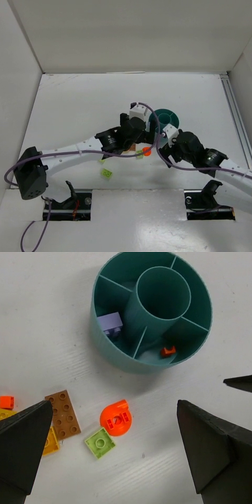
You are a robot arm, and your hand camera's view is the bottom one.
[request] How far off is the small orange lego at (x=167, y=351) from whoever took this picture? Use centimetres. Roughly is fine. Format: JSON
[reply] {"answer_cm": 30}
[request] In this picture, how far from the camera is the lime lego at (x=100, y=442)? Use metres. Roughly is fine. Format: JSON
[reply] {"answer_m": 0.29}
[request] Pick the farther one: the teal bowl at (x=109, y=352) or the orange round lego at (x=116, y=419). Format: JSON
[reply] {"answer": "orange round lego"}
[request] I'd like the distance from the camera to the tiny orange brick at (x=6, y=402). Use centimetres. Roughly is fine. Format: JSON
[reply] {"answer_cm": 27}
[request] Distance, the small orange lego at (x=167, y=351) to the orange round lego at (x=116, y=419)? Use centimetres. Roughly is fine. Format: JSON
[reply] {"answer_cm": 12}
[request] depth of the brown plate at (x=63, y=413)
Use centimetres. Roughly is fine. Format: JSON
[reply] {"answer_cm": 29}
